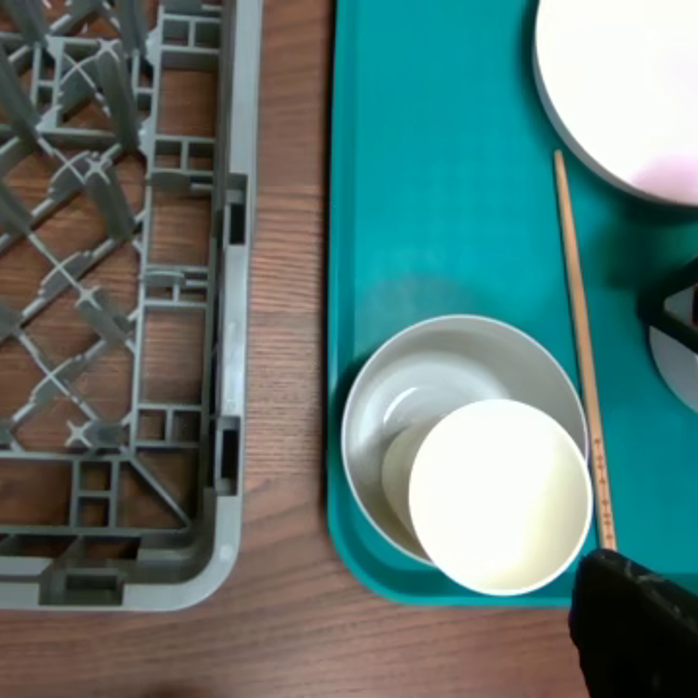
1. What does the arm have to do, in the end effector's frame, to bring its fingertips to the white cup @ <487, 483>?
Right 8.5 cm, down 8.6 cm and forward 13.1 cm.
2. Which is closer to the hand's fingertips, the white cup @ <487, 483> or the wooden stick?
The white cup.
